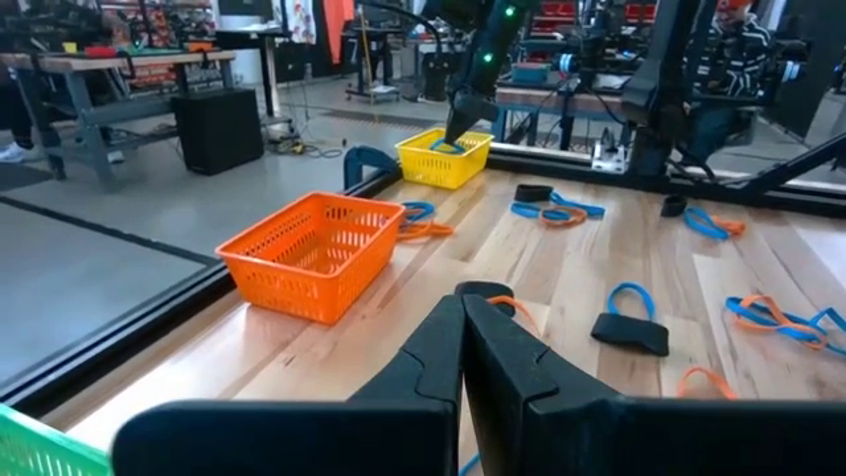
**Find how much the green basket at column 40, row 451 is above or below the end effector axis, per the wrist camera.
Options: down: 10 cm | up: 10 cm**
down: 10 cm

**Which way is the green basket at column 40, row 451 from the gripper, left or right?
Options: left | right**
left

**you're the gripper. is the orange basket at column 280, row 251 less than 20 cm from your fingertips?
Options: No | Yes**
No

**Where along the depth axis is the green basket at column 40, row 451, counting from the camera?
Options: 154 cm | 39 cm | 20 cm | 78 cm**
20 cm

